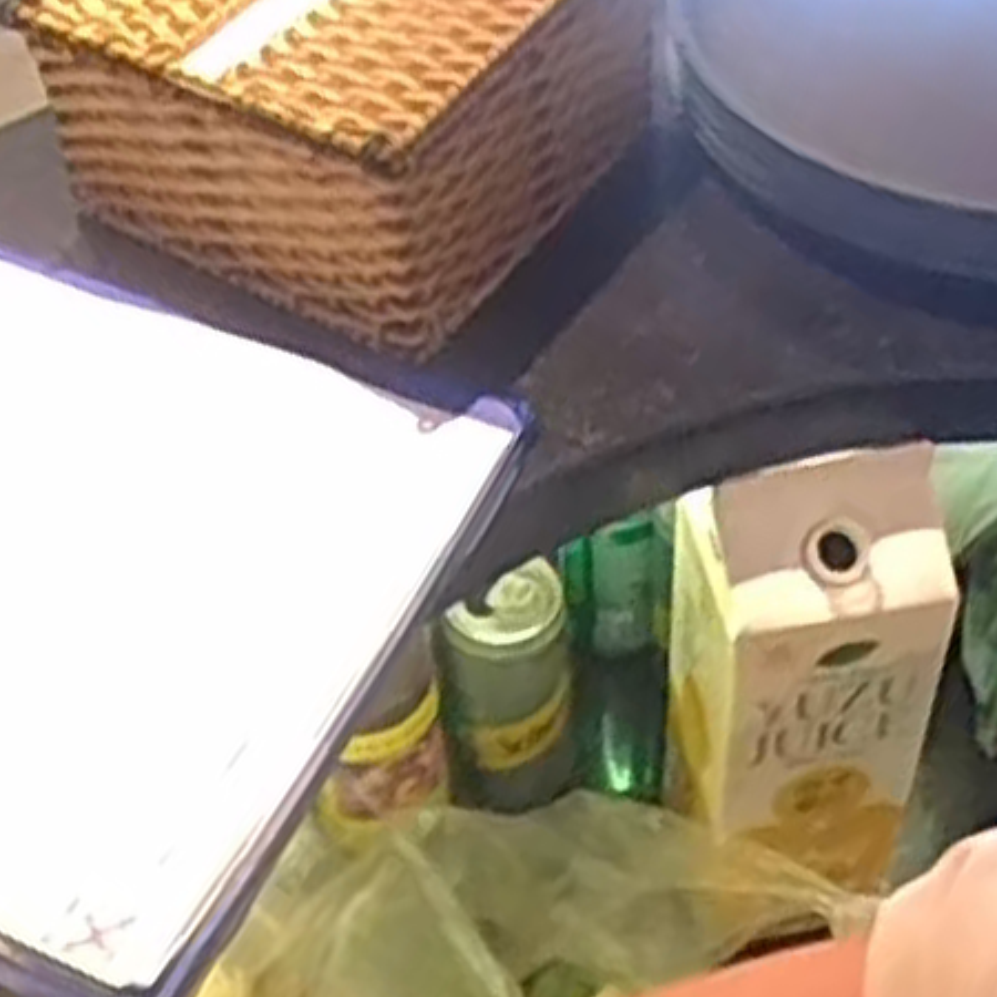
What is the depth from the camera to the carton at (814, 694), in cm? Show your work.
Edge pixels: (840, 451), (840, 886)
True size across the view ≈ 17.8 cm
Size in the image = 886 - 451 = 435 px
Focal length ≈ 1620 px
Distance from the camera = focal length × true size / size in the image = 1620 × 17.8 / 435 = 66.3 cm
